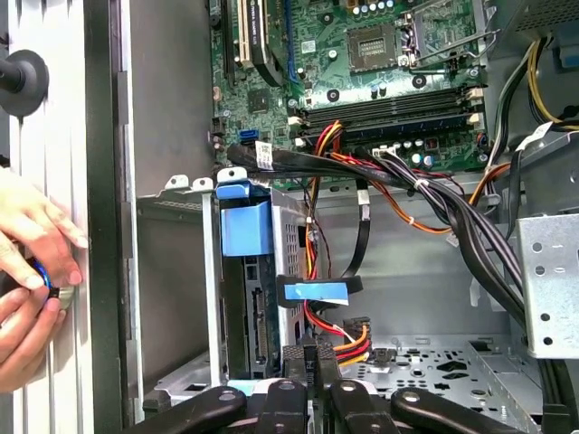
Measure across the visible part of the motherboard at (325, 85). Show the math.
True size: about 24.3 cm
Opposite edges: (213, 85), (483, 85)
Size in pixels = 483 - 213 = 270 px
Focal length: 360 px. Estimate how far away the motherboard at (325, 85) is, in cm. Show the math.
Distance from the camera = focal length * true size / size in pixels = 360 * 24.3 / 270 = 32.4 cm
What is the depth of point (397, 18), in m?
0.32
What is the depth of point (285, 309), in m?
0.20
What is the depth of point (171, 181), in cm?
20.5
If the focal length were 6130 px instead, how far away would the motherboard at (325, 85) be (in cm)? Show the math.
Distance from the camera = focal length * true size / size in pixels = 6130 * 24.3 / 270 = 551.7 cm
